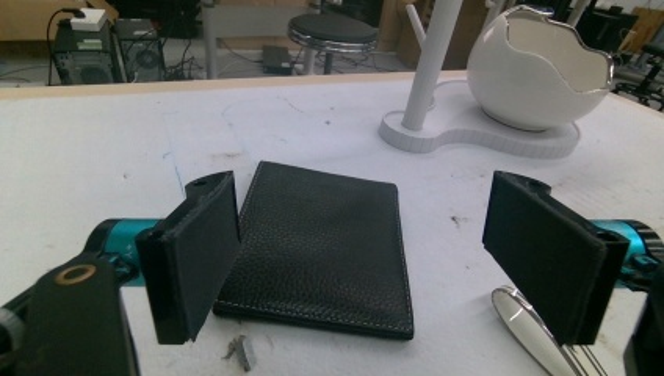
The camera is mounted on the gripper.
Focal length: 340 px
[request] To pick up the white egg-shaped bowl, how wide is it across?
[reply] 12.6 cm
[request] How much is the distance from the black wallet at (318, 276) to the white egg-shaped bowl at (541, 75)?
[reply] 27.2 cm
